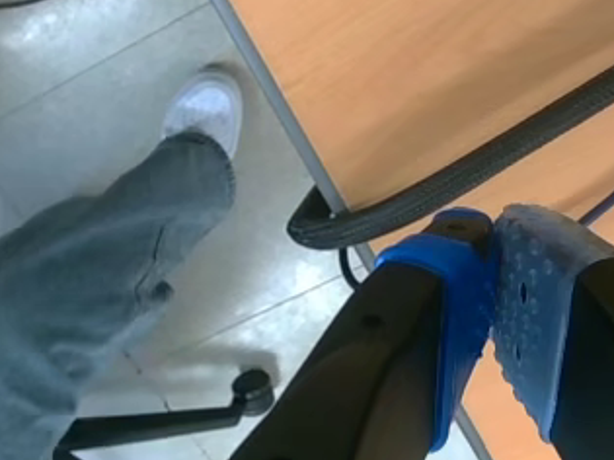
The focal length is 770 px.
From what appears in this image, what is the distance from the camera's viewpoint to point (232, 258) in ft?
4.095

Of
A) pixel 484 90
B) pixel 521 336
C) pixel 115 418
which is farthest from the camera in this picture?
pixel 115 418

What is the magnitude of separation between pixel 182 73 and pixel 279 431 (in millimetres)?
1092

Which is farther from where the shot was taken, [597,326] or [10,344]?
[10,344]

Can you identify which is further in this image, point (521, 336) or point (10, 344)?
point (10, 344)

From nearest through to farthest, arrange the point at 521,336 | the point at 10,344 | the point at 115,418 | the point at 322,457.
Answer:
the point at 322,457 < the point at 521,336 < the point at 10,344 < the point at 115,418

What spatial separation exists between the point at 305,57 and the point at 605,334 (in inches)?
10.81

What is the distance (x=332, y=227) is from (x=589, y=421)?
272 millimetres

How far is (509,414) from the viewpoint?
41.6 cm

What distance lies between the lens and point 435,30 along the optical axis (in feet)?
1.096

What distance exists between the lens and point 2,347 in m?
0.665

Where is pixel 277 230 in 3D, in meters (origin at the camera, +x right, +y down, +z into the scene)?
(-0.042, 0.001, 1.221)

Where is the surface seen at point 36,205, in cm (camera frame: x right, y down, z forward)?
(-40.7, -3.8, 123.9)

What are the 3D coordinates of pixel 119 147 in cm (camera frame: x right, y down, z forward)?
(-27.2, -12.3, 118.3)

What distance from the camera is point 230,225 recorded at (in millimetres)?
1221

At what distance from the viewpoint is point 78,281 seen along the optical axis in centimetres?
72.9

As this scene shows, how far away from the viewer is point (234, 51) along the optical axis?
3.611 feet

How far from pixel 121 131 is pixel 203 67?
16.0 cm

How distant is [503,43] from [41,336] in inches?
19.73

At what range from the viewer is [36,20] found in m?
1.117

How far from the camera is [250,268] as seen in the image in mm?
1253

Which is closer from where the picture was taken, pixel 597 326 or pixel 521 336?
pixel 597 326
